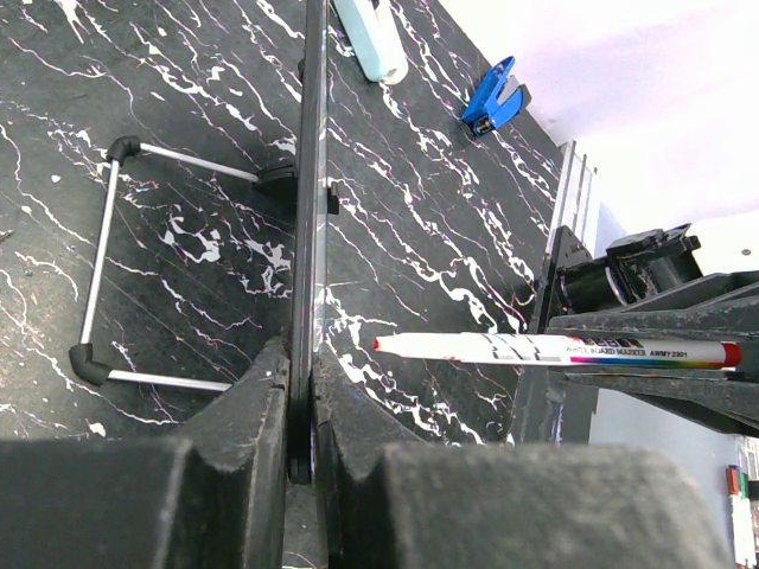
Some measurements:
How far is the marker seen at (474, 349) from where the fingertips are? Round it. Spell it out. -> six centimetres
